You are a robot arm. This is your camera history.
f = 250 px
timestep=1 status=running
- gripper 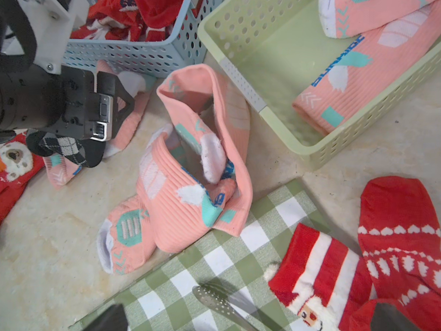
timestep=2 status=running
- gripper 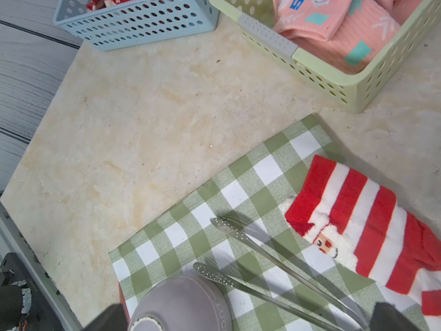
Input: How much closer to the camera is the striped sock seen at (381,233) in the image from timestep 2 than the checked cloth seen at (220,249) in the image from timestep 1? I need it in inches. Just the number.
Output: 2.4
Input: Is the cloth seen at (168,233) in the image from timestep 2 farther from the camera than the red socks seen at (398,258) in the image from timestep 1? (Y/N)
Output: Y
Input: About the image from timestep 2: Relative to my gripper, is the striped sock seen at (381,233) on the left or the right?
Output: right
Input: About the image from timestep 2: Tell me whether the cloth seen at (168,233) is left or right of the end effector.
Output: left
